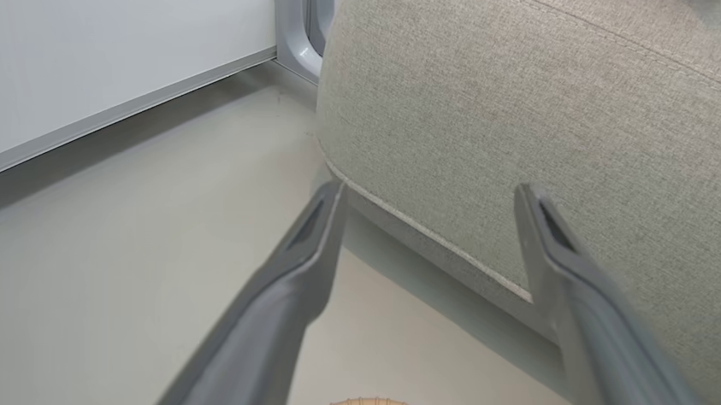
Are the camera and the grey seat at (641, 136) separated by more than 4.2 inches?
yes

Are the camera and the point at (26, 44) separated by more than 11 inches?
yes

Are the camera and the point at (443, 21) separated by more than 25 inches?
no

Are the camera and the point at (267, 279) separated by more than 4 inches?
no

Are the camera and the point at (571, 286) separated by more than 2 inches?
yes

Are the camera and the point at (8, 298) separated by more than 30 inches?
no

